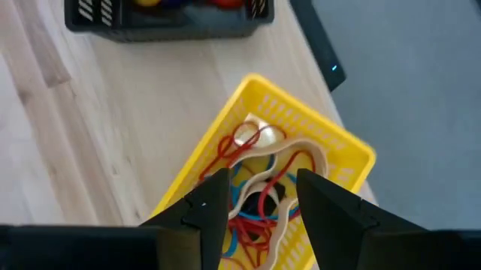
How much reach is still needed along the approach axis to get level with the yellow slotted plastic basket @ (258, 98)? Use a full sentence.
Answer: The remaining forward travel before the fingers are even with the yellow slotted plastic basket @ (258, 98) is 0.103 m.
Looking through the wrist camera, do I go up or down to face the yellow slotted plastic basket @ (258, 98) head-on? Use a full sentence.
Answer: In the camera picture, the jaws need to travel toward the yellow slotted plastic basket @ (258, 98) by going up.
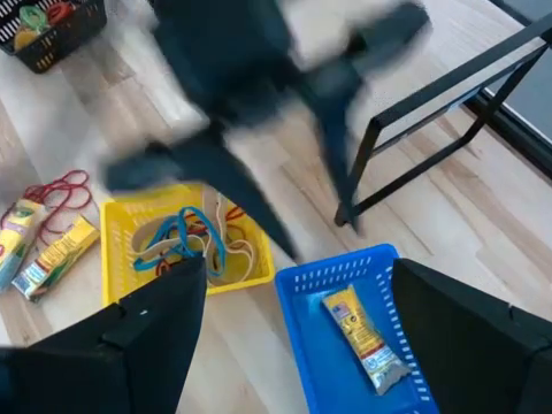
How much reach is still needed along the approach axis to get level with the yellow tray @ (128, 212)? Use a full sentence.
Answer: The remaining forward travel before the fingers are even with the yellow tray @ (128, 212) is 0.262 m.
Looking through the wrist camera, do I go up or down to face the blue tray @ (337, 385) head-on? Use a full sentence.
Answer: In the camera picture, the jaws need to travel toward the blue tray @ (337, 385) by going down.
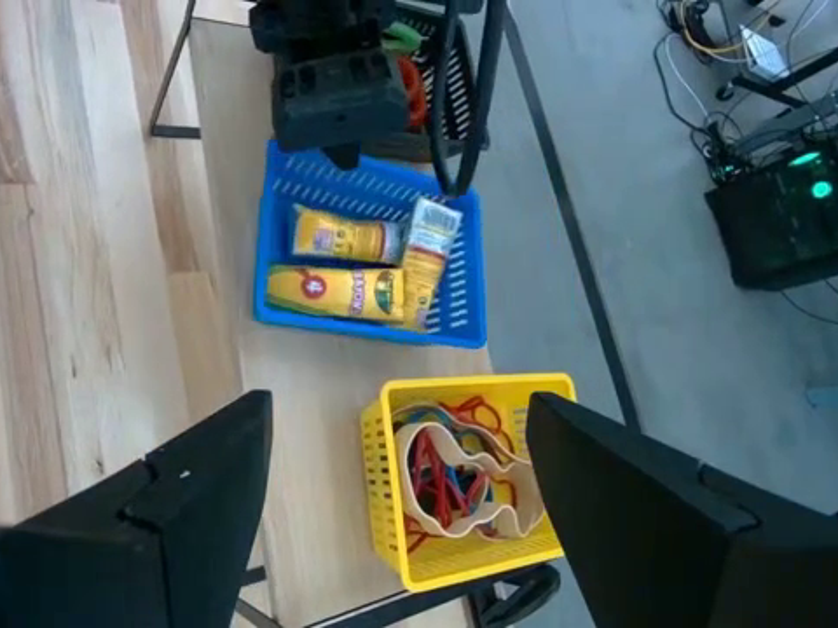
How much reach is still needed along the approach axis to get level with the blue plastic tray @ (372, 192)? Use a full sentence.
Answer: The remaining forward travel before the fingers are even with the blue plastic tray @ (372, 192) is 0.284 m.
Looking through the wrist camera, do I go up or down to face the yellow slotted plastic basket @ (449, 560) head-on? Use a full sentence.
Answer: In the camera picture, the jaws need to travel toward the yellow slotted plastic basket @ (449, 560) by going down.
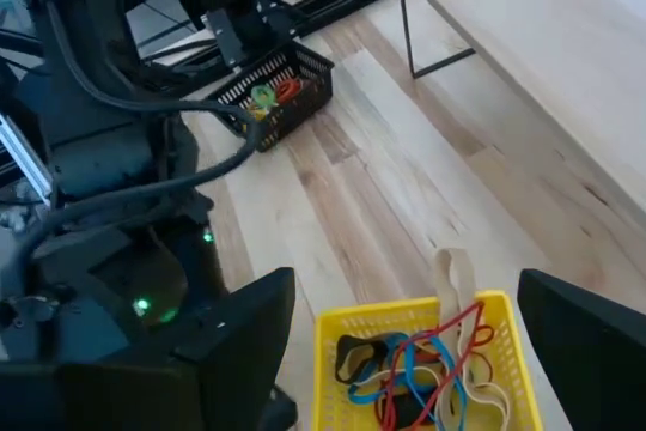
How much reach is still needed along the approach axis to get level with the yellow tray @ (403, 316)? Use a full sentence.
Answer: The remaining forward travel before the fingers are even with the yellow tray @ (403, 316) is 0.173 m.
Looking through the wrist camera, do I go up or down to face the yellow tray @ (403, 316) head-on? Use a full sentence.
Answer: In the camera picture, the jaws need to travel toward the yellow tray @ (403, 316) by going down.
